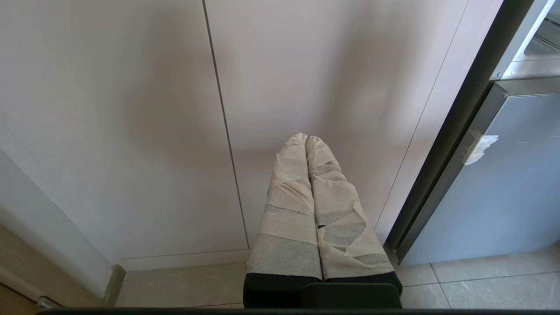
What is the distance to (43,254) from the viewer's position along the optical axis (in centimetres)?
71.2

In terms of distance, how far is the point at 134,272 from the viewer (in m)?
1.080

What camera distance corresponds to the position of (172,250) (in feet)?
3.286

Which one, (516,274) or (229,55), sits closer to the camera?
(229,55)

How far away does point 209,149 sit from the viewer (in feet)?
2.268

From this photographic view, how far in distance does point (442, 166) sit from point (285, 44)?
1.837 feet

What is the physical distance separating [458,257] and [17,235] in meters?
1.368

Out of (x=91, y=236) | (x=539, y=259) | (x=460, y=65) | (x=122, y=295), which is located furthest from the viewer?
(x=539, y=259)

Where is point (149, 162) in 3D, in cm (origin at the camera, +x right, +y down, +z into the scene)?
(-31.5, 0.8, 69.9)

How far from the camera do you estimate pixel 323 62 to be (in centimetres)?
56.4

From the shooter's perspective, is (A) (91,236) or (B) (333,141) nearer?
(B) (333,141)

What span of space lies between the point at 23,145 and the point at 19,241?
219mm

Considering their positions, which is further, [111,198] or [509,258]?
[509,258]

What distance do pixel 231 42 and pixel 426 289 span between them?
43.31 inches

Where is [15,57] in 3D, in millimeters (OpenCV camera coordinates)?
(-449, -172, 494)

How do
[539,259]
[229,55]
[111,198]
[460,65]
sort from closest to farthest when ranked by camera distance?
1. [229,55]
2. [460,65]
3. [111,198]
4. [539,259]

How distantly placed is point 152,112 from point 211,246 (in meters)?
0.578

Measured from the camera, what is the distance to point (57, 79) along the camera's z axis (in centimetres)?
53.0

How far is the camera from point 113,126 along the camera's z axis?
0.615m

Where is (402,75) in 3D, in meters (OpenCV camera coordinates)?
(0.258, -0.175, 0.604)

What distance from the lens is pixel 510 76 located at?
609 mm

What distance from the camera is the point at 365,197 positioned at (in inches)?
35.44

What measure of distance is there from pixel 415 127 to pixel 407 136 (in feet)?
0.103
